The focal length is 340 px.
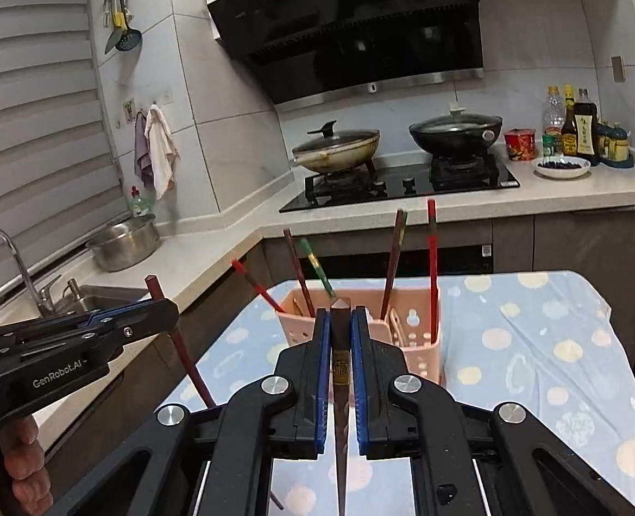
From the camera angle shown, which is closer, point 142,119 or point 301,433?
point 301,433

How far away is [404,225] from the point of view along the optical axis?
0.360 metres

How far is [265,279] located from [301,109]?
0.794m

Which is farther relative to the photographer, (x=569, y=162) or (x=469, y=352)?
(x=569, y=162)

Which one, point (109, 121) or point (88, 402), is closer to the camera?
point (88, 402)

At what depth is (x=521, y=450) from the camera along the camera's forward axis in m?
0.054

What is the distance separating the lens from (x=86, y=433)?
0.438m

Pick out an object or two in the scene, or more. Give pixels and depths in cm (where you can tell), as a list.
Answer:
- pink perforated utensil basket (419, 341)
- gold label (340, 371): 11.7 cm

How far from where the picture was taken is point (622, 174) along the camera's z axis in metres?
0.694

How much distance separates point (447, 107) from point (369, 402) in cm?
136.7

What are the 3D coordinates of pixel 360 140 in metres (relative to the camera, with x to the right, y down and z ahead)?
(0.138, -0.384, 1.052)

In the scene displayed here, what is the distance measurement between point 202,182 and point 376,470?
96.7 centimetres

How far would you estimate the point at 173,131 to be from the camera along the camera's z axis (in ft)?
3.227

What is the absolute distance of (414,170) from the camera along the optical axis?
47.10 inches

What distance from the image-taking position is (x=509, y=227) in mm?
775

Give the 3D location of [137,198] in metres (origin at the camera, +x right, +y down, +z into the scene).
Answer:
(-0.681, -0.211, 1.123)

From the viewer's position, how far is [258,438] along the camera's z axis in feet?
0.212

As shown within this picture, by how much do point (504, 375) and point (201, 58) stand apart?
46.79 inches
